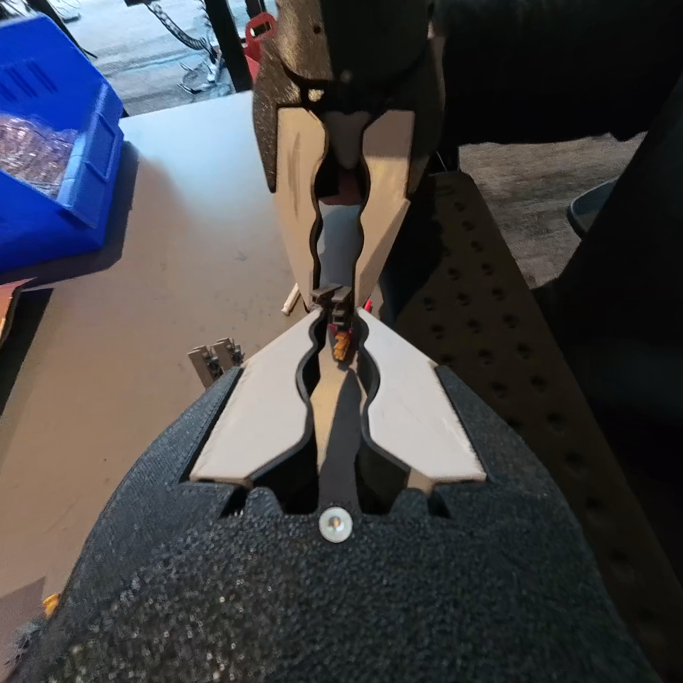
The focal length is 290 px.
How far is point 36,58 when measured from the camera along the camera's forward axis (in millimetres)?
290

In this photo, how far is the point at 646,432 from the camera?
0.18 meters

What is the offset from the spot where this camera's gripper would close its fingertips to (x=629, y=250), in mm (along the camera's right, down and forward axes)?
(196, -47, 43)

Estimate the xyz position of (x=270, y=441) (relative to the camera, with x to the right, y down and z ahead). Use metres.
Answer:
(-0.017, 0.025, 0.070)

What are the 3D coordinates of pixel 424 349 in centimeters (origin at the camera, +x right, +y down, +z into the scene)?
(5.4, 0.5, 18.4)

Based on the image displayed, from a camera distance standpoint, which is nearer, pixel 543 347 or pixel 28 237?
pixel 543 347

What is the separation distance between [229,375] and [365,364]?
0.05 metres

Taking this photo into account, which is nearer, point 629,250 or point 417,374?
point 417,374

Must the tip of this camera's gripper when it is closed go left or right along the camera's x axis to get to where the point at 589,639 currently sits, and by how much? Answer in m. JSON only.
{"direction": "right", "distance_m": 0.034}

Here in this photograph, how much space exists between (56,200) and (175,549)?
321 millimetres

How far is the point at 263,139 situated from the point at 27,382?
26.7 cm

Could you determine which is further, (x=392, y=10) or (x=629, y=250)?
(x=629, y=250)

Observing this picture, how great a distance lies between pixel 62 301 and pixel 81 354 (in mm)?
67

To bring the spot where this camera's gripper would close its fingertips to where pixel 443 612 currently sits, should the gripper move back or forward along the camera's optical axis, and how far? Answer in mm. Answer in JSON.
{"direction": "back", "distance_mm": 110}

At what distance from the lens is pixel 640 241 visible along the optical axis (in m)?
0.19

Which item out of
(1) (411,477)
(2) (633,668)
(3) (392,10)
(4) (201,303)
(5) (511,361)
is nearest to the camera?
(2) (633,668)

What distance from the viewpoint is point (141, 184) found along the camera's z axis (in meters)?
0.32

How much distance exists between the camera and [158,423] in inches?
8.11

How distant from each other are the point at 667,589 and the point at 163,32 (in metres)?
3.50

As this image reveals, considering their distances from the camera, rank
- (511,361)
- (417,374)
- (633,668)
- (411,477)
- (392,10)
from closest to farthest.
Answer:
(633,668), (411,477), (417,374), (392,10), (511,361)

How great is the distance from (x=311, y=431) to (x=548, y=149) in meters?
1.75

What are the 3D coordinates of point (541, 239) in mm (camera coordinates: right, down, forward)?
(758, -387, 1088)

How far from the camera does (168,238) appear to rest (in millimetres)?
280

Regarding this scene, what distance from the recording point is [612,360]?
200 mm

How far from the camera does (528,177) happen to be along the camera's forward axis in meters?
1.22

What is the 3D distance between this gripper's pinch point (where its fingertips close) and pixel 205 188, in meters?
0.26

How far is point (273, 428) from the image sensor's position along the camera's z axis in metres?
0.07
